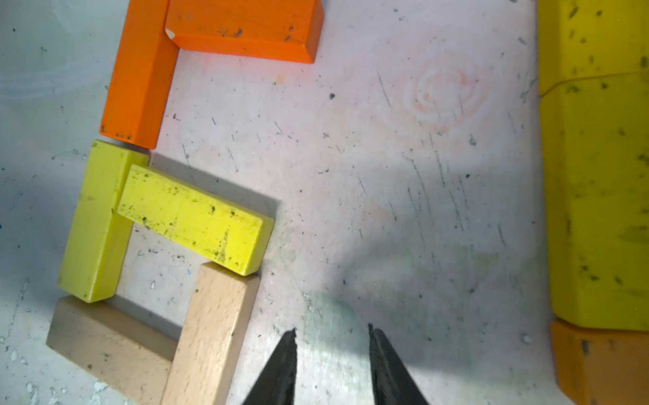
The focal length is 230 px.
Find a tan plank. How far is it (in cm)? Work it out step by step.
Location: (224, 294)
Edge pixels: (181, 331), (240, 348)
Span in pixels = sqrt((240 - 181)^2 + (348 - 331)^2) = 61 px
Physical span: about 3.4 cm
Depth = focal length * physical span / span in pixels = 230 * 3.4 / 61 = 12.8 cm
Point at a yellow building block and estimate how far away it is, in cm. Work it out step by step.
Location: (593, 111)
Edge pixels: (594, 78), (594, 327)
Span in pixels = 327 - 78 = 249 px
Physical span: about 8.9 cm
Depth = focal length * physical span / span in pixels = 230 * 8.9 / 249 = 8.2 cm
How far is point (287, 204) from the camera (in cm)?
12.8
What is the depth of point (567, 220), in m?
0.090
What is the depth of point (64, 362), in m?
0.164
